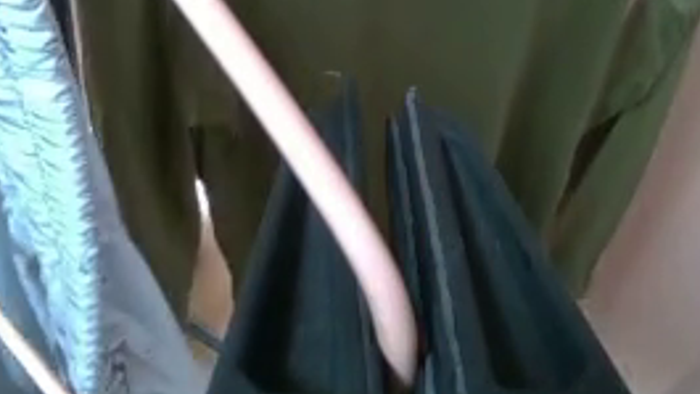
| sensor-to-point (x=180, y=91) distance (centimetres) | 55.7 |
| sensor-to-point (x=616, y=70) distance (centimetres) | 64.8 |
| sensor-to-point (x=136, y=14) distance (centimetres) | 49.7 |
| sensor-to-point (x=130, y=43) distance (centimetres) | 51.3 |
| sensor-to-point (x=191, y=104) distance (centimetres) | 56.2 |
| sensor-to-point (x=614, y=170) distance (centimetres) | 74.1 |
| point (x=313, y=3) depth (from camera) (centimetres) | 51.0 |
